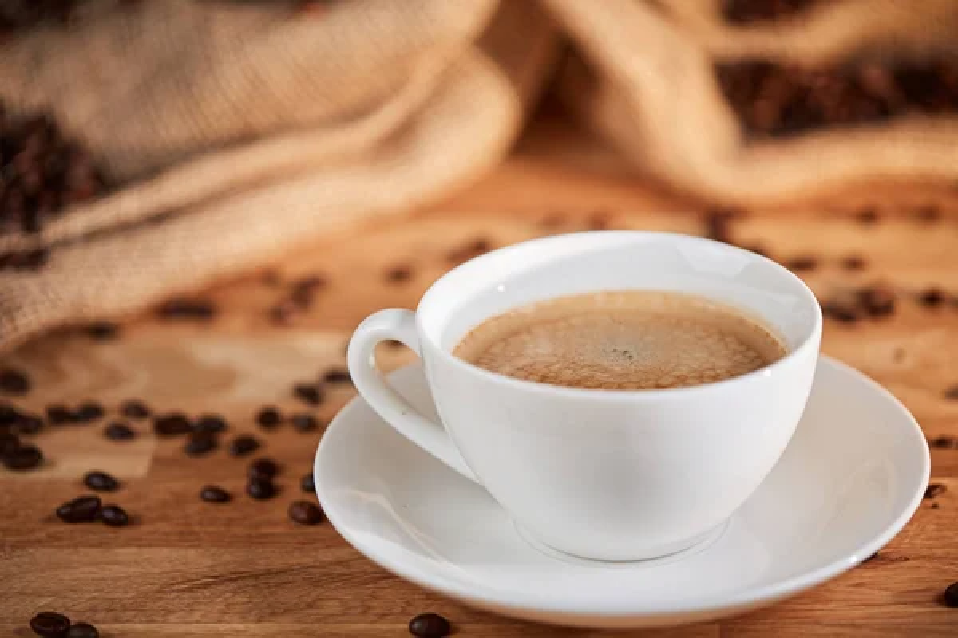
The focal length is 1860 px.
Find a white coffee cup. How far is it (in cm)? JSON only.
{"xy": [601, 433], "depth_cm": 42.2}
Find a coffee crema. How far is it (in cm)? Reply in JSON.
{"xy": [623, 342], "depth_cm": 47.8}
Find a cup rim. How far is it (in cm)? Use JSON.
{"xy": [629, 393], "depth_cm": 41.7}
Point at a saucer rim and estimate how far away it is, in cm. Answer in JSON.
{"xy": [634, 610], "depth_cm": 40.7}
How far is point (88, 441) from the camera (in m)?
0.57
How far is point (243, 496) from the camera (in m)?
0.53
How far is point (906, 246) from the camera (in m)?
0.69
